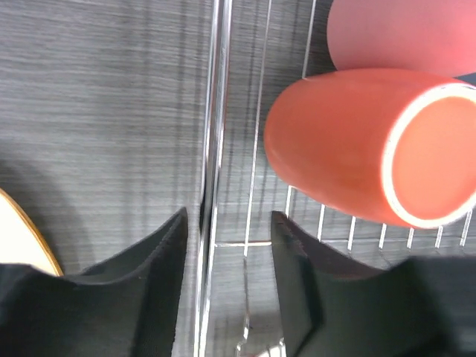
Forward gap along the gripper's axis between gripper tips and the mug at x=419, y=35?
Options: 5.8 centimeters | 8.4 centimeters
5.8 centimeters
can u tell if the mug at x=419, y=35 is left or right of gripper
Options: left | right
right
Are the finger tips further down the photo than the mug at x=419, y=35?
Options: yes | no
yes
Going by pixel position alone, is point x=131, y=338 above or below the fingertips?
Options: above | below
below
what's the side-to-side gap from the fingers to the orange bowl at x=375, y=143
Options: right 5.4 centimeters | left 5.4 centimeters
right 5.4 centimeters
